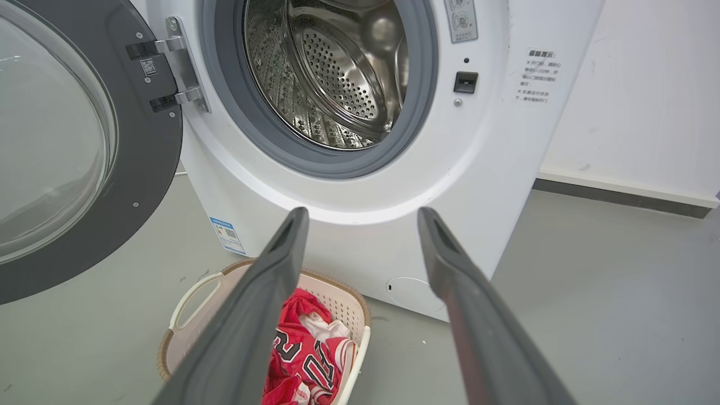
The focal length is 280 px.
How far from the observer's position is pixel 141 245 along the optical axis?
0.799 metres

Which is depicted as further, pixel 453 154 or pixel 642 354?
pixel 642 354

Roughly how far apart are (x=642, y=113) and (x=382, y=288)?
0.833 m

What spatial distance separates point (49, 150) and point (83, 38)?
0.474 ft

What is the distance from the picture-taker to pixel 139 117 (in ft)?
1.289

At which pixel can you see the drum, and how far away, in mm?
(337, 73), 744 mm

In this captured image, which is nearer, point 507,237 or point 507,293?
point 507,237

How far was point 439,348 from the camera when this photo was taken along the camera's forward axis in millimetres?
543

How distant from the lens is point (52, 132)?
1.072 feet

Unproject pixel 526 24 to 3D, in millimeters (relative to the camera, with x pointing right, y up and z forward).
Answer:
(150, 154, 239)

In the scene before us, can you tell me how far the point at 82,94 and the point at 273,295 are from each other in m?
0.440

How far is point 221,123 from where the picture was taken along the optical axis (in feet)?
1.569

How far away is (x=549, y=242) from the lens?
0.753 m

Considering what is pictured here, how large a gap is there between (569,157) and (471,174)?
0.710m

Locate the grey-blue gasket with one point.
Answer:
[315, 163]

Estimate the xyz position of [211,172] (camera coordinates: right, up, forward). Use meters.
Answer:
(-0.285, 0.052, 0.541)

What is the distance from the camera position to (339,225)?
49.0cm

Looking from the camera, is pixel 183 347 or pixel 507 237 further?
pixel 183 347

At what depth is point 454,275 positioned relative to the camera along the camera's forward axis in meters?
0.081
